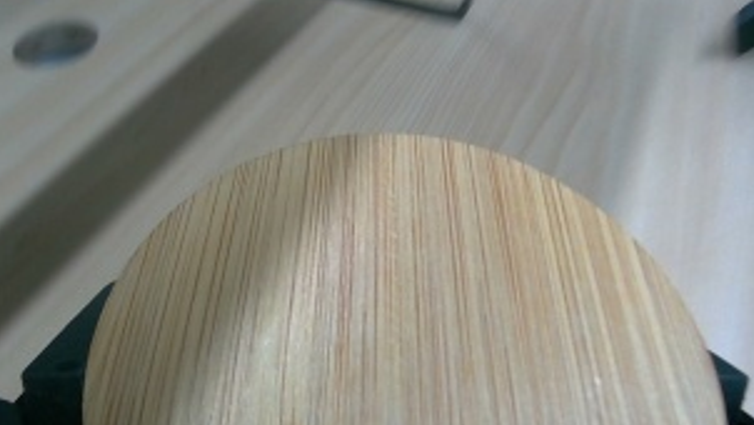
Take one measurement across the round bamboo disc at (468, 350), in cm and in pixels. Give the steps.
Physical size ≈ 7.7 cm
Edge pixels: (91, 350), (705, 350)
Size in pixels = 705 − 91 = 614 px
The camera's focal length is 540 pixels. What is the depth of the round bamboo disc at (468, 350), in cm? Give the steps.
Distance = focal length × physical size / size in pixels = 540 × 7.7 / 614 = 6.8 cm
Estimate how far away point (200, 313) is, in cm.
7.2
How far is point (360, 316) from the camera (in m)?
0.070
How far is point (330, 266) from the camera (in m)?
0.075
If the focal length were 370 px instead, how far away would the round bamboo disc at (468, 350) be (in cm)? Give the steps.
Distance = focal length × physical size / size in pixels = 370 × 7.7 / 614 = 4.6 cm
